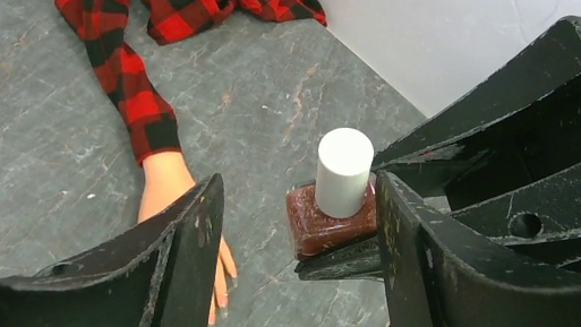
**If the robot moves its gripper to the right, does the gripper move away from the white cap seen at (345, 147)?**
No.

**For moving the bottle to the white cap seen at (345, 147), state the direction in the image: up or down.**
Up.

